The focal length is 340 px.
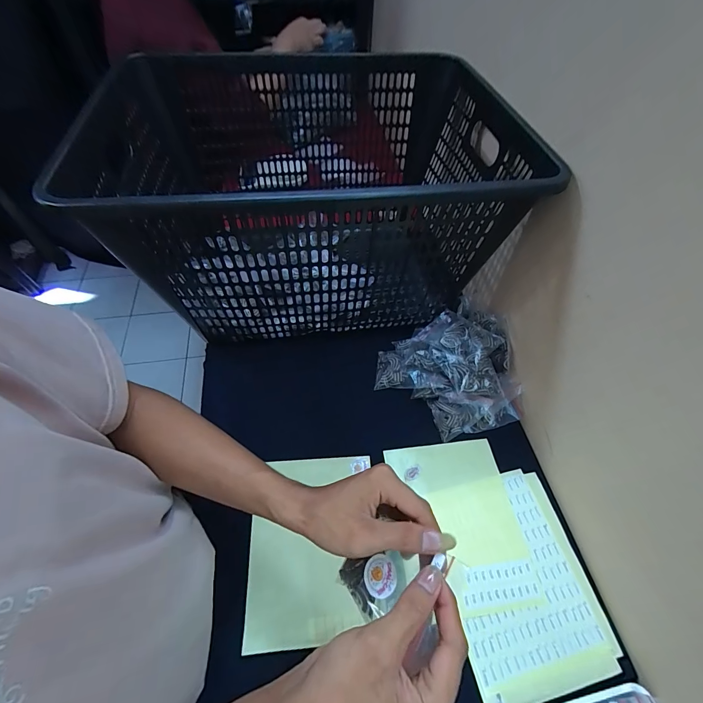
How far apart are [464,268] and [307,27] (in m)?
0.896

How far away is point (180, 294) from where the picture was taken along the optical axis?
0.456m

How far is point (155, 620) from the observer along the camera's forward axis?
0.252 metres

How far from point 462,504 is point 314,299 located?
14.19 inches

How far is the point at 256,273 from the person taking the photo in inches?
16.91

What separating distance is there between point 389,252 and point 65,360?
14.07 inches

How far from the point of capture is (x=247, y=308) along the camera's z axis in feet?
1.631

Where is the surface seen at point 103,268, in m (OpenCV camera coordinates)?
(-1.414, -0.474, 1.933)

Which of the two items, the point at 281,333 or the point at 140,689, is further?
the point at 281,333

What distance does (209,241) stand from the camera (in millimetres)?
370

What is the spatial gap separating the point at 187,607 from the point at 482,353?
0.475 m

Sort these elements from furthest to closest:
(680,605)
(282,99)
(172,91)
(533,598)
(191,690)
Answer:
(282,99), (172,91), (680,605), (533,598), (191,690)

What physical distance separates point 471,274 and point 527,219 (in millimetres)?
102

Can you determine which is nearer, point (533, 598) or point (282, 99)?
point (533, 598)

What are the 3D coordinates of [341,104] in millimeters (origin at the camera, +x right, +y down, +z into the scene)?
(-20, -479, 660)

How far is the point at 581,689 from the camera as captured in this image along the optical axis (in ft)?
1.195

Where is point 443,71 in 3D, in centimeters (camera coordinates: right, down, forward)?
(16.1, -48.7, 59.0)

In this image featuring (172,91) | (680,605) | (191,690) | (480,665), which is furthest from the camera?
(172,91)

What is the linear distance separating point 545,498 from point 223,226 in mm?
550

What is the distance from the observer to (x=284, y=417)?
0.653 m

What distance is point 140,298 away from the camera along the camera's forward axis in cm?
183.1

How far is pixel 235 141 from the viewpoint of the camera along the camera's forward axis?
0.661 m

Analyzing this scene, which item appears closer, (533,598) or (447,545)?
(447,545)
